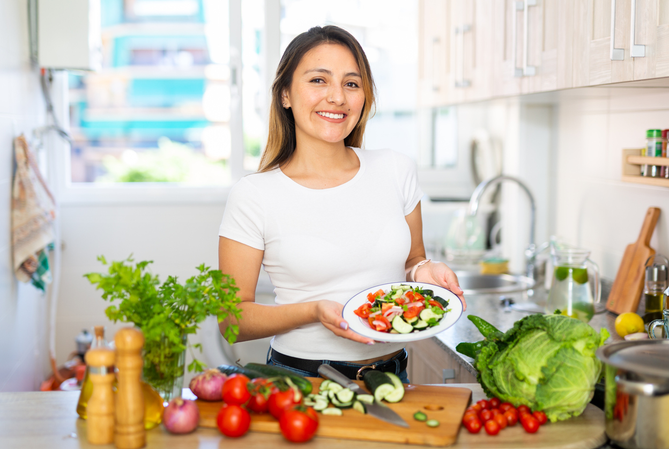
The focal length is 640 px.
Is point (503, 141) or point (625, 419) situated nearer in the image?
point (625, 419)

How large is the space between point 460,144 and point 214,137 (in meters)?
1.31

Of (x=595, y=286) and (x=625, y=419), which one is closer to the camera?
(x=625, y=419)

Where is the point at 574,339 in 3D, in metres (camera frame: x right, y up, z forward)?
(0.42, -0.20, 1.10)

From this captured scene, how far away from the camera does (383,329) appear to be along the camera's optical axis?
4.07 ft

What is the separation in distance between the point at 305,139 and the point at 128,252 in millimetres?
1689

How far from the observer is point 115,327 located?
9.84 ft

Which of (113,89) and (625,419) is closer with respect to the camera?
(625,419)

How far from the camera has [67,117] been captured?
10.0 feet

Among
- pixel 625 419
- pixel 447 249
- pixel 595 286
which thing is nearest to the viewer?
pixel 625 419

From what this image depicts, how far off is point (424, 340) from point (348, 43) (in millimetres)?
1006

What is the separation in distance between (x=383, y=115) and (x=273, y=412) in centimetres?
253

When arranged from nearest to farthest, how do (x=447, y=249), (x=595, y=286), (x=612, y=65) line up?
(x=612, y=65) → (x=595, y=286) → (x=447, y=249)

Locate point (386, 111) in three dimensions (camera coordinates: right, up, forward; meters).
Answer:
(0.28, 0.61, 3.42)

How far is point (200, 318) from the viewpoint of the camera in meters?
1.04

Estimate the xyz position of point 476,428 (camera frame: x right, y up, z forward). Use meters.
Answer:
(0.24, -0.34, 1.06)

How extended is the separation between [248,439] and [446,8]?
6.91 ft

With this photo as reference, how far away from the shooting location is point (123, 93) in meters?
3.31

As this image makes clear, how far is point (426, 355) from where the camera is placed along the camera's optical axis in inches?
81.1

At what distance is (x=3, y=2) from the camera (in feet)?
7.16

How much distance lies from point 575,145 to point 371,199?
1.22m

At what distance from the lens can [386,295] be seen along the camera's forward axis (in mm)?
1354

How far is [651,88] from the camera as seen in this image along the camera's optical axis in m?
1.70
